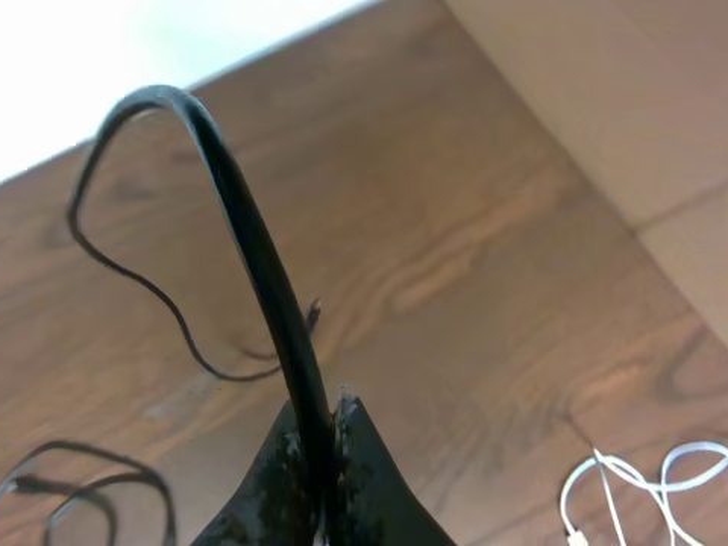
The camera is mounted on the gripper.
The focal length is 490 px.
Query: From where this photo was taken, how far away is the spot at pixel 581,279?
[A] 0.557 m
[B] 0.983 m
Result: A
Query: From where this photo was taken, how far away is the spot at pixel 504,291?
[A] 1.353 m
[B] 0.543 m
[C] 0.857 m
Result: B
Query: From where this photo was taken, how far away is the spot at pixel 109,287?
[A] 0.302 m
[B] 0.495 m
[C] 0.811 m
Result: B
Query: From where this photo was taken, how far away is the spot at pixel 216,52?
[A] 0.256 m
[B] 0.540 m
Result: B
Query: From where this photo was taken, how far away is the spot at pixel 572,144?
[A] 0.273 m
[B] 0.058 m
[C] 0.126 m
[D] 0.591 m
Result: D
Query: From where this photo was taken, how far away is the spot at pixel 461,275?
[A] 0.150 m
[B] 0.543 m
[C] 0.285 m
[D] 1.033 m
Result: B
